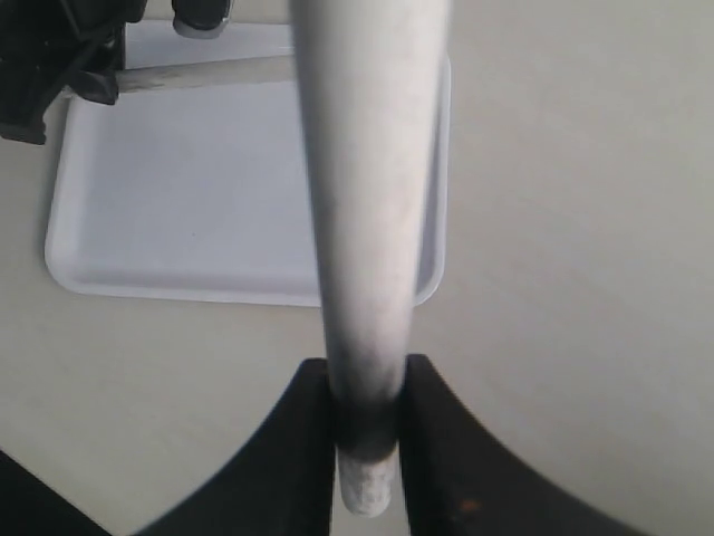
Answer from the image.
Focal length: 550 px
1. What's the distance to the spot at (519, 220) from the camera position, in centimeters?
approx. 36.9 cm
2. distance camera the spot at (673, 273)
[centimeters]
approx. 36.0 cm
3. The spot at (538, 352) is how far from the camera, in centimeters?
approx. 35.2 cm
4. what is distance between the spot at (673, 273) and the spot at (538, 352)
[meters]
approx. 0.103 m
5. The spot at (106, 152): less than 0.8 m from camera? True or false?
true
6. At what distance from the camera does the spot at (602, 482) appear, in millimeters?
approx. 336 mm
